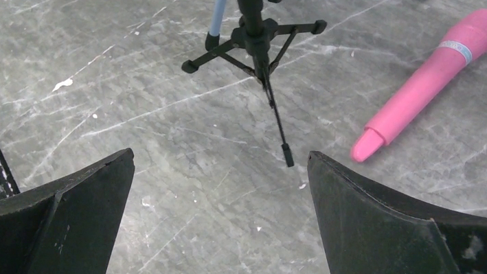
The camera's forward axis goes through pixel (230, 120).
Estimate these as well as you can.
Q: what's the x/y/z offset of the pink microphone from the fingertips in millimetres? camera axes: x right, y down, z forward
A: (271, -109, 179)
